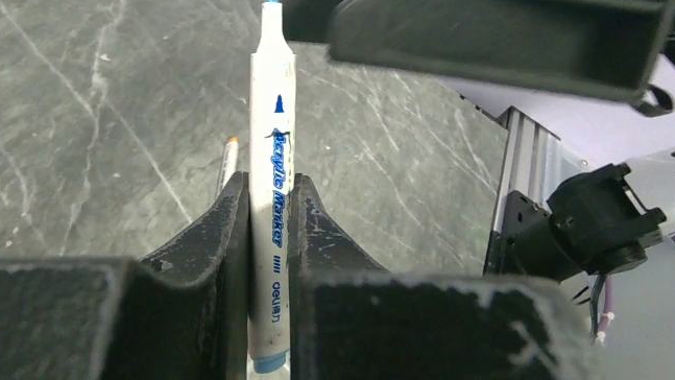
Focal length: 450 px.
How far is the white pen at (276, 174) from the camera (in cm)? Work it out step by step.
Actual size ≈ 1.2 cm
Edges: (249, 174), (293, 175)
Size in pixels = √((293 − 249)² + (175 − 174)²) = 44 px
Distance = focal length × actual size ÷ size in pixels = 450 × 1.2 ÷ 44 = 12.3 cm
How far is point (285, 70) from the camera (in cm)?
11.7
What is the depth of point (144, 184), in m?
0.387
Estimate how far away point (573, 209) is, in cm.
42.5
